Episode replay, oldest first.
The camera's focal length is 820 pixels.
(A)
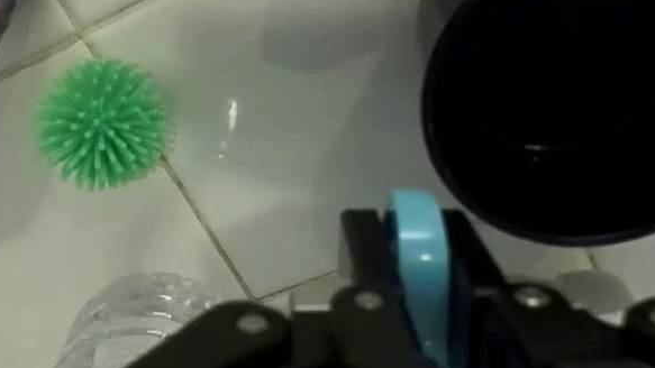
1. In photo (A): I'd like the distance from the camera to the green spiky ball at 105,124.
0.231 metres
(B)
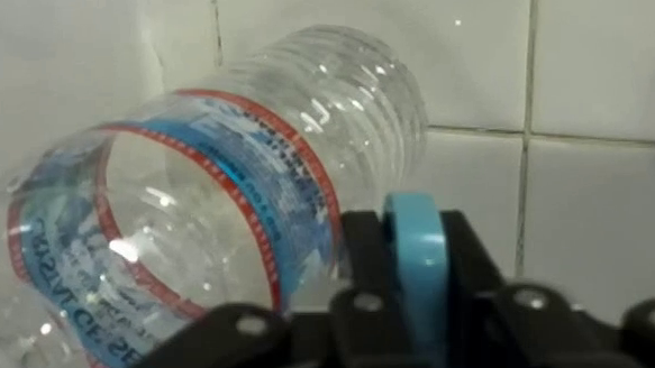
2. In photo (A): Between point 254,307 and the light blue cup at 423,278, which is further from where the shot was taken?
The light blue cup at 423,278
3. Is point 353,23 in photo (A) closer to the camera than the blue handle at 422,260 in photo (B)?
No
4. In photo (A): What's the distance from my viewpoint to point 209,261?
0.286 metres
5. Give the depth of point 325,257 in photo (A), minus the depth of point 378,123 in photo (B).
0.045 metres
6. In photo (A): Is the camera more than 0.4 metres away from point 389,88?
No
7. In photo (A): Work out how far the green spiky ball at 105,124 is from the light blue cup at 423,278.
0.118 metres
